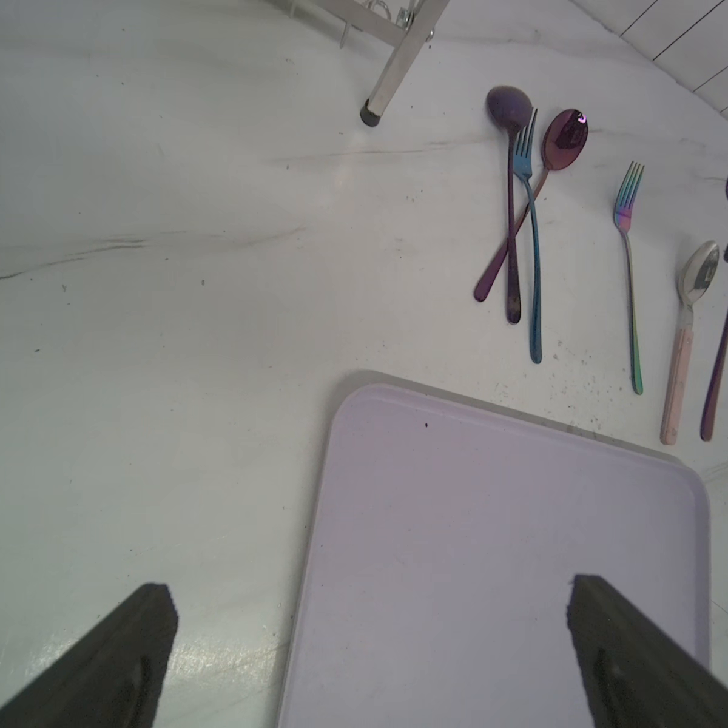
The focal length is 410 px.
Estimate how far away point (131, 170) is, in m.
0.247
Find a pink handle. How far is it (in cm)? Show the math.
Position in the image: (680, 357)
Edges: (667, 445), (685, 326)
Span in the image = √((685 − 667)² + (445 − 326)²) = 120 px
Physical span ≈ 12.5 cm
Distance = focal length × physical span ÷ span in the image = 410 × 12.5 ÷ 120 = 42.7 cm
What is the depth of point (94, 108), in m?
0.243
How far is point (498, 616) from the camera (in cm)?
30.1
